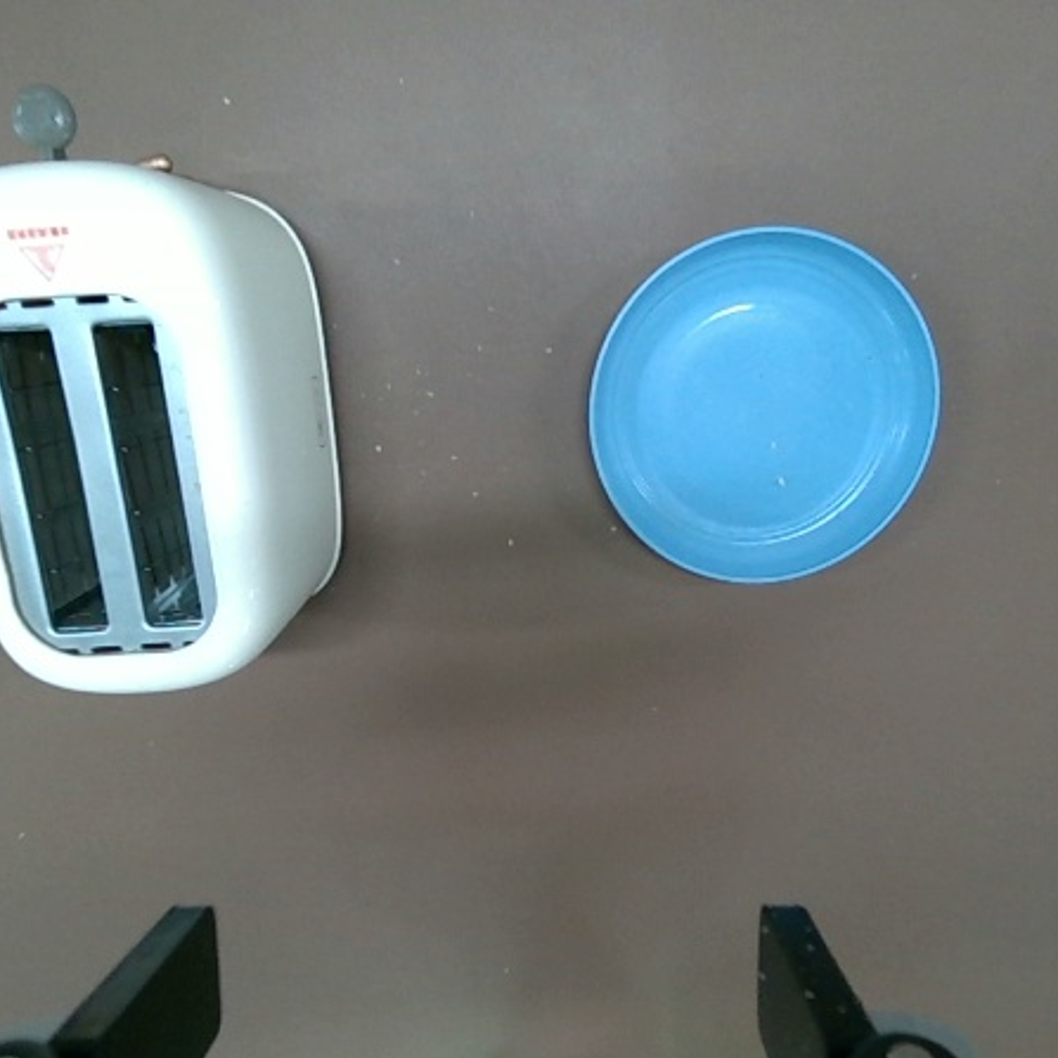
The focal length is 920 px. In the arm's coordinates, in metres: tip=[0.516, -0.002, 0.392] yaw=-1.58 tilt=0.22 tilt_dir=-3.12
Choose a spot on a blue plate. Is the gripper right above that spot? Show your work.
Blue plate: at (765, 401)
Going straight down, the gripper lands at: (526, 477)
Offset right in the picture ≈ 0.141 m
Offset up in the picture ≈ 0.042 m
Picture right, in the arm's axes = (cos(yaw), sin(yaw)) = (cos(-1.58), sin(-1.58)) = (-0.009, -1.000)
Picture up, in the arm's axes = (-sin(yaw), cos(yaw)) = (1.000, -0.009)
Move = offset right · picture right + offset up · picture up = 0.141 · (-0.009, -1.000) + 0.042 · (1.000, -0.009) = (0.041, -0.141) m
New position = tip + move = (0.516, -0.002) + (0.041, -0.141) = (0.557, -0.143) m
Distance to move = √(0.041² + (-0.141)²) = 0.147 m
Lined up (within 0.02 m)? 0.147 ≥ 0.02, so no
